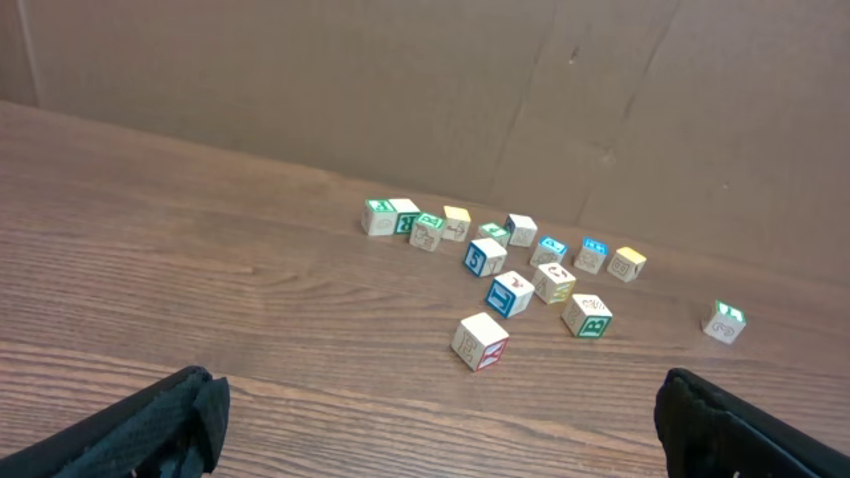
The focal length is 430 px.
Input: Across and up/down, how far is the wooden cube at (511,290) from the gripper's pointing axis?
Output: To line the gripper up with the wooden cube at (511,290) in its own frame, it should move 8.1 cm to the right and 15.0 cm down.
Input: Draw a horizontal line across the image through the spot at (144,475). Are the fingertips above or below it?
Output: In the image, the fingertips are above the spot at (144,475).
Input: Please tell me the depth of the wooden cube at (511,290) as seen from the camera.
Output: Somewhere near 40.8 cm.
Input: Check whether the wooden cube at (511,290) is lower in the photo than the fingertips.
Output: No.
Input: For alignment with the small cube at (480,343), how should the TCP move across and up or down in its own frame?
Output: In the gripper frame, pointing the fingers straight at the small cube at (480,343) calls for a shift of 4.2 cm to the right and 14.7 cm down.
